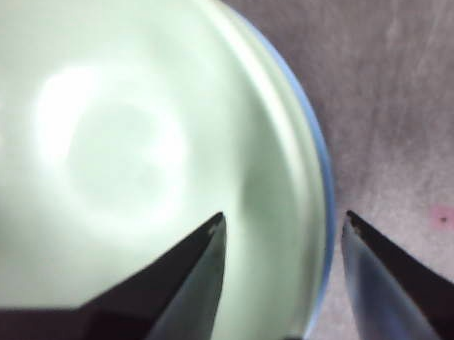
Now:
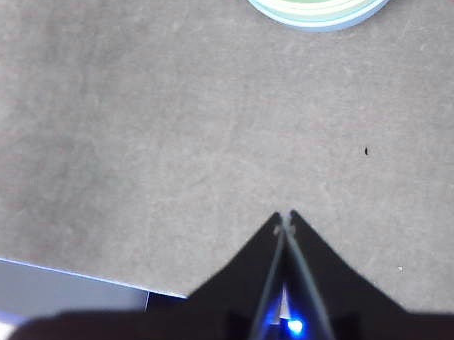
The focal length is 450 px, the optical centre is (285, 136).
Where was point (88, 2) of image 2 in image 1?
out of view
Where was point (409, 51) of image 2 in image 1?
hidden
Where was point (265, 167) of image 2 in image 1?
out of view
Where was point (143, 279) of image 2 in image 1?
out of view
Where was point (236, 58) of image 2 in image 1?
out of view
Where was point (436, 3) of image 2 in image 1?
[409, 232]
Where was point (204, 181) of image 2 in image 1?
out of view
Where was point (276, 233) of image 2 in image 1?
on the gripper
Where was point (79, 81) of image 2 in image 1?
out of view
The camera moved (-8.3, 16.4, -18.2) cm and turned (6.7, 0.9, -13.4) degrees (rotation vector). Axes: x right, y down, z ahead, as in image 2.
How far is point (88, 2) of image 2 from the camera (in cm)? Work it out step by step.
In image 1: out of view, so can't triangulate
Depth by eye ≈ 41.6 cm
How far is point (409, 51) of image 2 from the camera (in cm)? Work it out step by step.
In image 1: hidden, so can't triangulate
Depth by eye ≈ 34.2 cm
